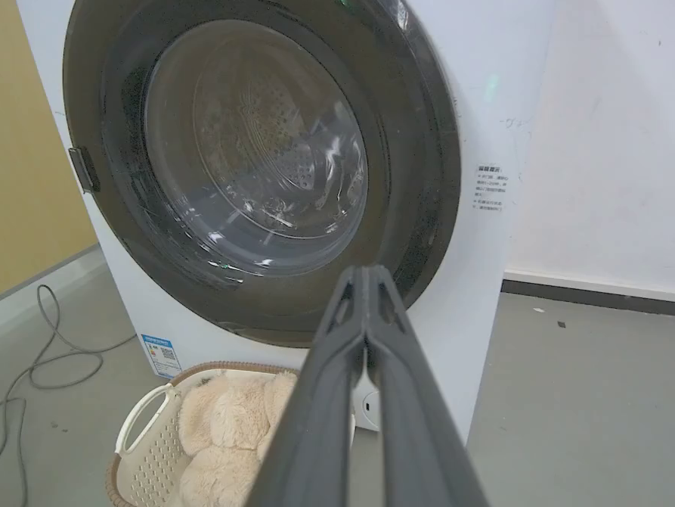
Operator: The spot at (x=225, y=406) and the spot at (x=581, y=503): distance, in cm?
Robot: 55.6 cm or so.
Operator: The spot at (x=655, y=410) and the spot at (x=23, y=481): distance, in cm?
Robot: 113.5 cm or so.
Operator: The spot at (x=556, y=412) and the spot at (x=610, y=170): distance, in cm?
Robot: 51.4 cm or so.
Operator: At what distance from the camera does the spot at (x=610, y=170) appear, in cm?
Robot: Roughly 75.1 cm from the viewpoint.
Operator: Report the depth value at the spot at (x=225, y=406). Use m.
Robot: Estimated at 0.535 m.
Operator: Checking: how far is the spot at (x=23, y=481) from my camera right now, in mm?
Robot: Its depth is about 616 mm.
